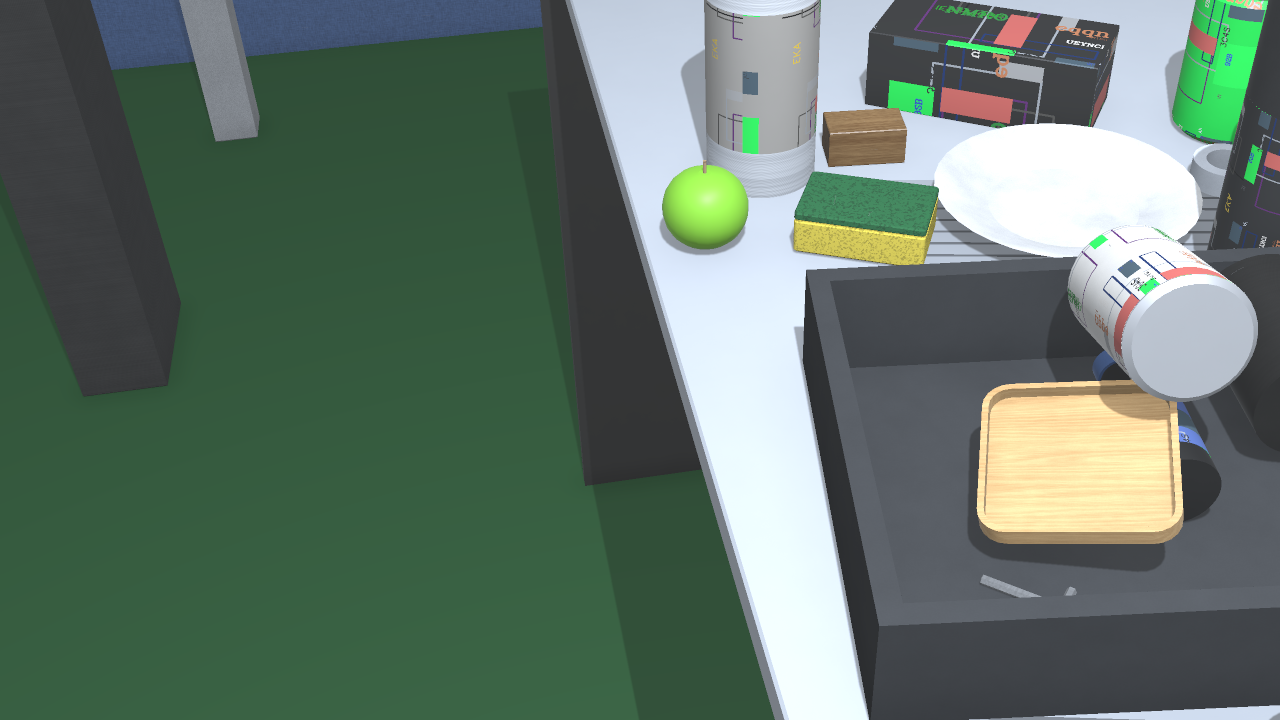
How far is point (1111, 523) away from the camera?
2.529 ft

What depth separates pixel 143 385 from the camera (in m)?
2.477

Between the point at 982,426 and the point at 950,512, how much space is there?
54mm

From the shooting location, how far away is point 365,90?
3.342 meters

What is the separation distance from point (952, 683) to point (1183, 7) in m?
0.908

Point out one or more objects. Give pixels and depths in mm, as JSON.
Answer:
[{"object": "sponge", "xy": [865, 219], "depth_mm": 1030}, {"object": "tray", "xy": [1079, 464], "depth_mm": 802}]

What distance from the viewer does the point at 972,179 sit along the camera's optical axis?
43.81 inches

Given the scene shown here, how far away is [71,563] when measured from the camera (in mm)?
2156

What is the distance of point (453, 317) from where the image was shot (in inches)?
102.89

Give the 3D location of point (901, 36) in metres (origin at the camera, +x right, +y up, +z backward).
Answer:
(0.219, 0.271, -1.188)

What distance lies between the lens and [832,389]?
2.680ft

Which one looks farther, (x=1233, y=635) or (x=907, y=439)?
(x=907, y=439)

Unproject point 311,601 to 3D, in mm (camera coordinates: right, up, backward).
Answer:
(-481, -354, -2074)

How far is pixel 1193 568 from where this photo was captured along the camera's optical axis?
2.602 feet

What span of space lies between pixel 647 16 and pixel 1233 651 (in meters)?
0.901

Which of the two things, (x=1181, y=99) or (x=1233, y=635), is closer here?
(x=1233, y=635)

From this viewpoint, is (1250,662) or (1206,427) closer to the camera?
(1250,662)

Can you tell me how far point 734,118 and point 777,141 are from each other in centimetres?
3.8
